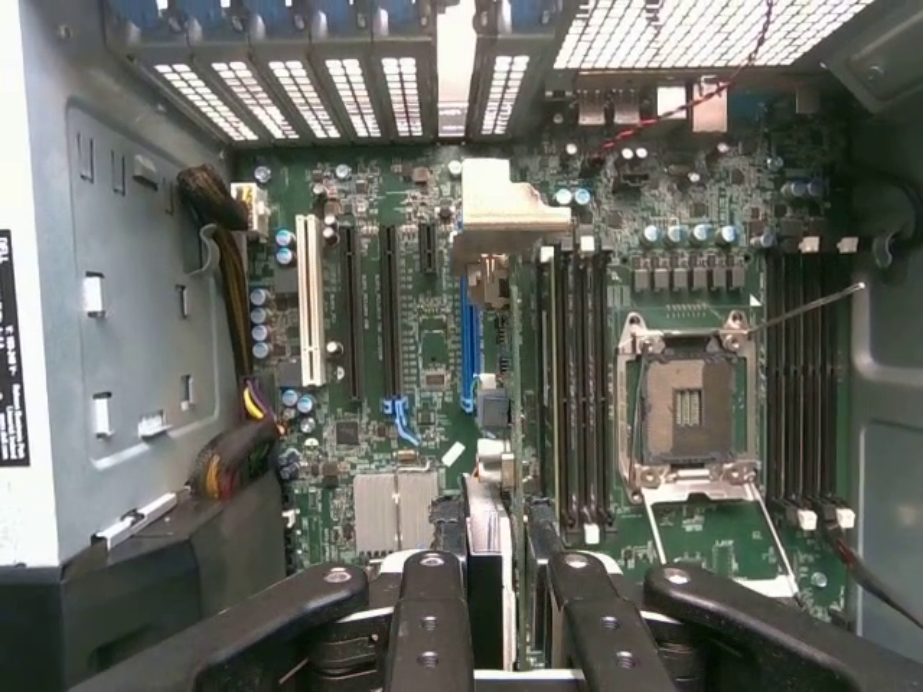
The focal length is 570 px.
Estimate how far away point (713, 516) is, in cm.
30.8
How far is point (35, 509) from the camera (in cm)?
15.5
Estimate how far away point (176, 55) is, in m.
0.19
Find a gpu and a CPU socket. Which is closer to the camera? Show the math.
Gpu: at (491, 555), depth ≈ 12.4 cm
CPU socket: at (685, 410), depth ≈ 30.3 cm
Compare the depths: 12.4 < 30.3
Closer: gpu
